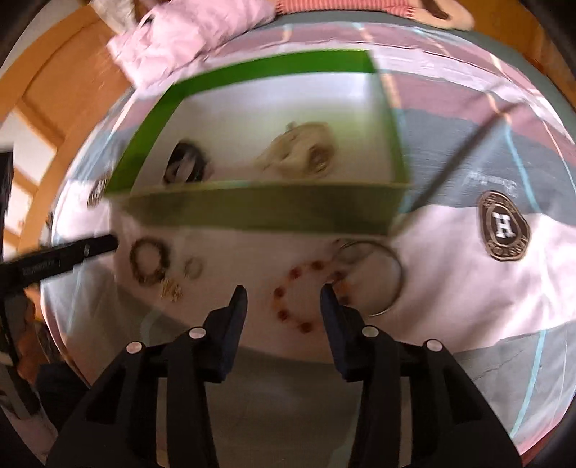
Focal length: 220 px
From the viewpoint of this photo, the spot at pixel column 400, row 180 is 128 mm away.
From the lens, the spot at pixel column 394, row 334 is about 141 mm away.
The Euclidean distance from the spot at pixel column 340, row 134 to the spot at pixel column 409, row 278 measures 166 mm.
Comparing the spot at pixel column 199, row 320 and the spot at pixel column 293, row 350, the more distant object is the spot at pixel column 199, row 320.
